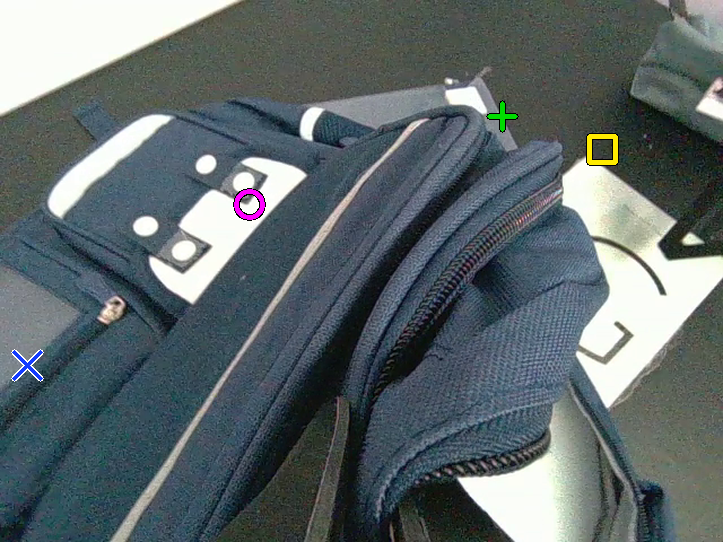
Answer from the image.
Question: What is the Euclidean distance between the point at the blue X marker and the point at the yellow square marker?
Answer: around 51.9 centimetres

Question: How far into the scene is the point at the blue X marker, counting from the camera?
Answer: around 29.1 centimetres

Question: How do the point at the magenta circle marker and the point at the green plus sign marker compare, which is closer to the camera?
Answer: the point at the magenta circle marker

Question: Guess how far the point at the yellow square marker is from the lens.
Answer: around 43.8 centimetres

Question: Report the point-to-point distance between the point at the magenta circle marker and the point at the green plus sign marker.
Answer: around 28.9 centimetres

